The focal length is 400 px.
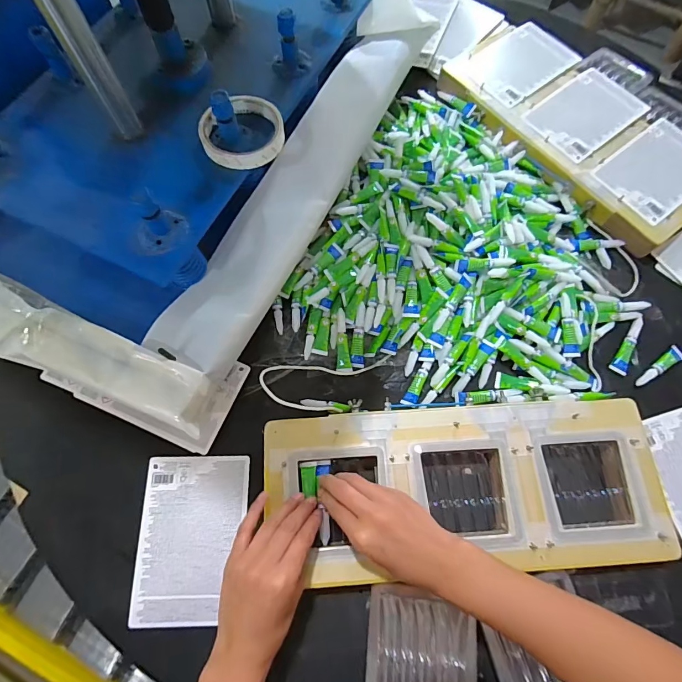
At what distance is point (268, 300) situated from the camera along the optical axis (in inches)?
18.52

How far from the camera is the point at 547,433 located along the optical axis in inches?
17.56

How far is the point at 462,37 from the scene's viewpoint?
0.680 meters

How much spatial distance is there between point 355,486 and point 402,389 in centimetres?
15.6

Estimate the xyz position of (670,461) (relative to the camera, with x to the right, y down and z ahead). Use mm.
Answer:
(392, 144, 471)

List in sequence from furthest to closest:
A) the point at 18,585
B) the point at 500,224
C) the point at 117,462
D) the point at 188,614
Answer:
the point at 18,585
the point at 500,224
the point at 117,462
the point at 188,614

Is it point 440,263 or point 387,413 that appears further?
point 440,263

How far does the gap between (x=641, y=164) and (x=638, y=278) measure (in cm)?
16.5

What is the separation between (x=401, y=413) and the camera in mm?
454

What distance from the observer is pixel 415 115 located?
624 mm

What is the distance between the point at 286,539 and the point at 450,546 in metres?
0.148

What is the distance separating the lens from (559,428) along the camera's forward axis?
0.448 metres

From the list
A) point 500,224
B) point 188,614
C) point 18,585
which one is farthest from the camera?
point 18,585

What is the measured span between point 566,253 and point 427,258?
0.695ft

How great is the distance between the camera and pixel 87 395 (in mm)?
459

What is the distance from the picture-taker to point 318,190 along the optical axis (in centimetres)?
49.1

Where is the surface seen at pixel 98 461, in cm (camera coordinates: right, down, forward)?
(-28.0, 13.9, 45.6)

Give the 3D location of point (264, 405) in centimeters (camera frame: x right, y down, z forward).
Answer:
(-9.4, 8.0, 48.7)

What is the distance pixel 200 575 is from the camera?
0.423 meters

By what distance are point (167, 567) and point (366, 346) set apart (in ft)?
1.095

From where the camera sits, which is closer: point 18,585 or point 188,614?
point 188,614

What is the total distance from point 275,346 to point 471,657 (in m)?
0.389

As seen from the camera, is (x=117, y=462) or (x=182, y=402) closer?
(x=182, y=402)
